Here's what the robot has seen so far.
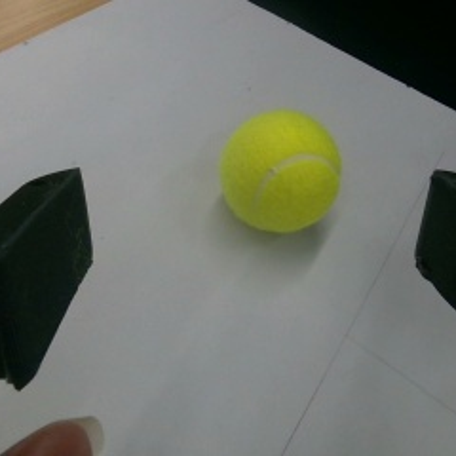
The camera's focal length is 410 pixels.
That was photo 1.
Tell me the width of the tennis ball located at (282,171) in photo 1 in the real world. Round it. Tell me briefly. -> 6 cm, roughly.
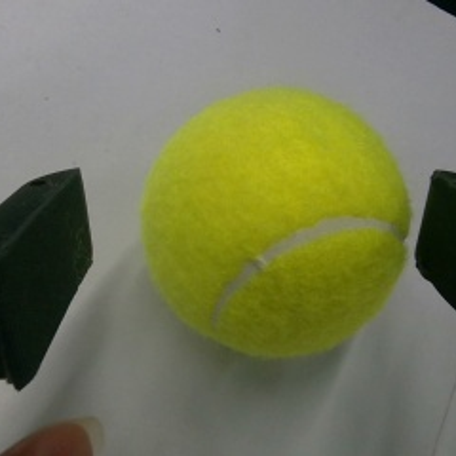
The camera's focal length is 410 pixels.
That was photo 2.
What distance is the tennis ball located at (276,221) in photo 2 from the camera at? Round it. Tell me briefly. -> Somewhere near 8 cm.
